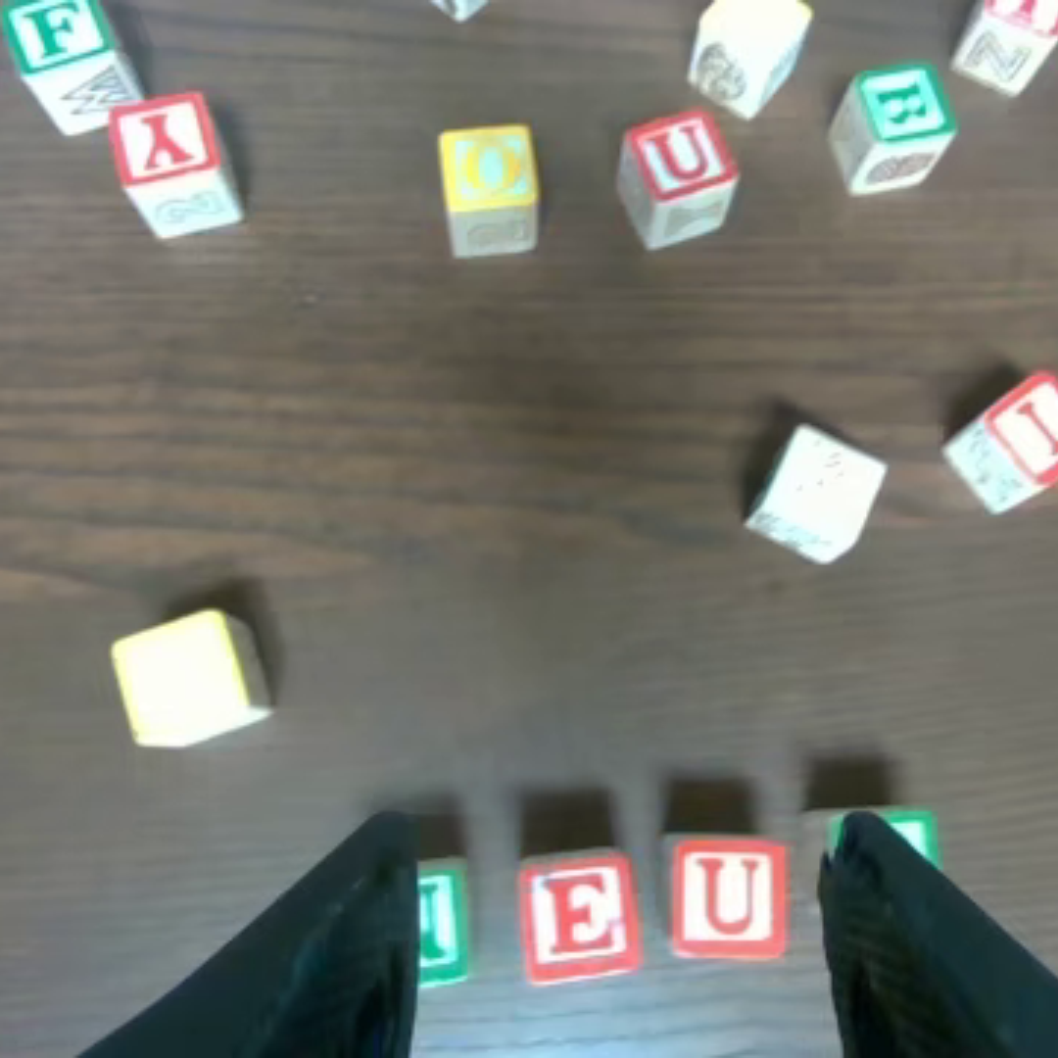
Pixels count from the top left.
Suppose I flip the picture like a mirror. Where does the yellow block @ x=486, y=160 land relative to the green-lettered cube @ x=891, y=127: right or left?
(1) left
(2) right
2
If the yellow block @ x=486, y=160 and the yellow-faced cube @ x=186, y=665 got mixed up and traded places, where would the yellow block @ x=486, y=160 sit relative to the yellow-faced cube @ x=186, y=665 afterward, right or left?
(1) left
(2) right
1
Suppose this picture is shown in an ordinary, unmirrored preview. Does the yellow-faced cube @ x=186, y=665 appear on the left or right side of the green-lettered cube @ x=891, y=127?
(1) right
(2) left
2
